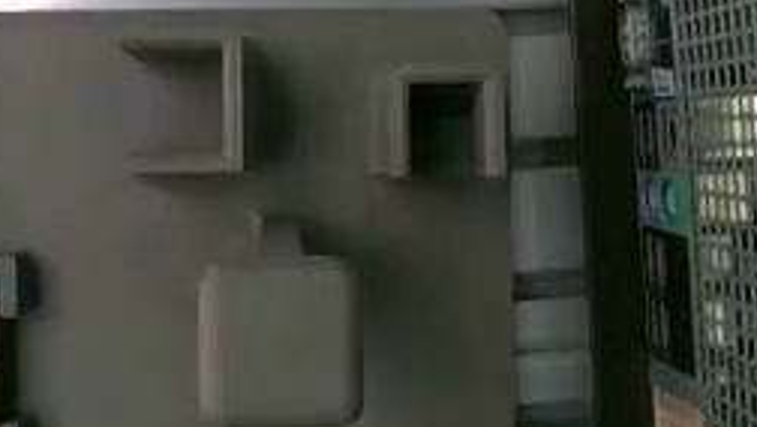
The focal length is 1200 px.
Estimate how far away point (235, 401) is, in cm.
21.2
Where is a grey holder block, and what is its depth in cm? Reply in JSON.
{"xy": [440, 115], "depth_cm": 34.3}
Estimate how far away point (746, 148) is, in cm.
26.3
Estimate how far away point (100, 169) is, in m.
0.351
